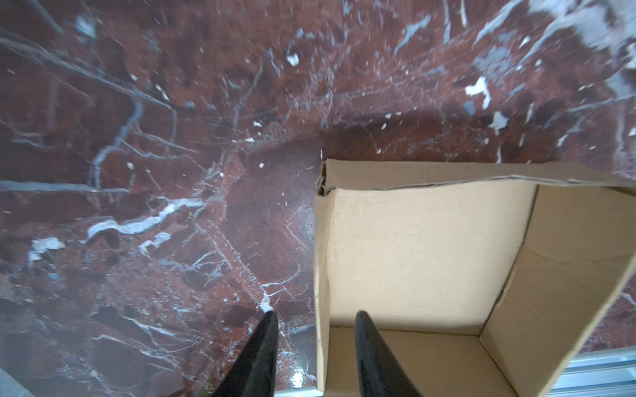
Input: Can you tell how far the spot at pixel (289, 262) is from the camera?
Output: Approx. 187 mm
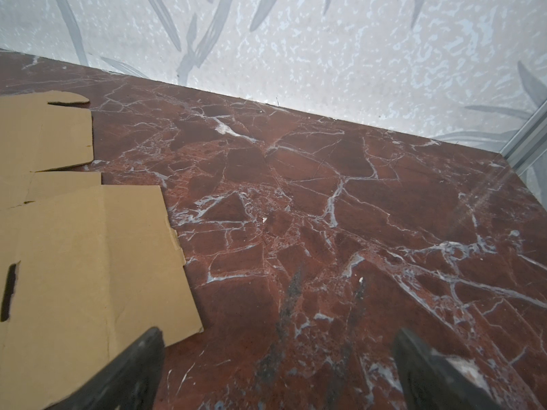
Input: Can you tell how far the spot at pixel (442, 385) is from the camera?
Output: Approx. 66 mm
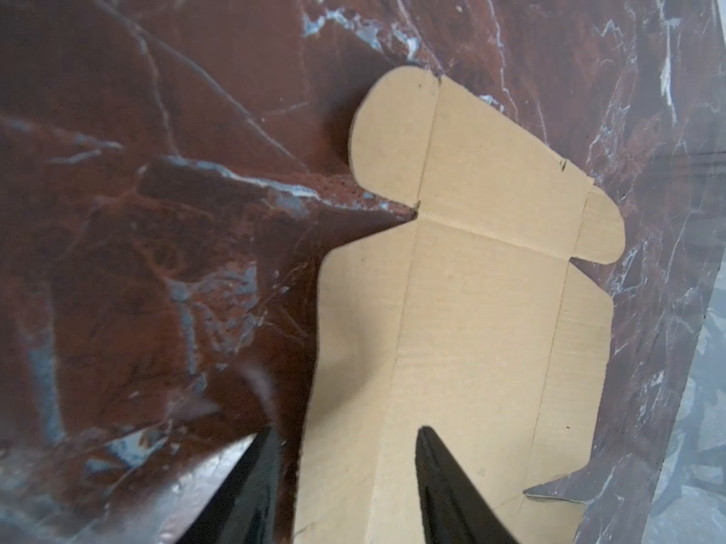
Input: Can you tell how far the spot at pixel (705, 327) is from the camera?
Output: Approx. 553 mm
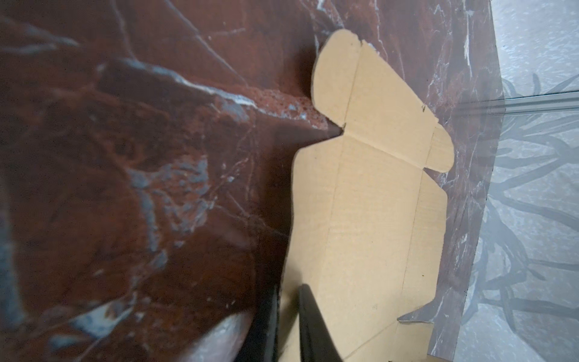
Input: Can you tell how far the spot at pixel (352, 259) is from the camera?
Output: Approx. 137 mm
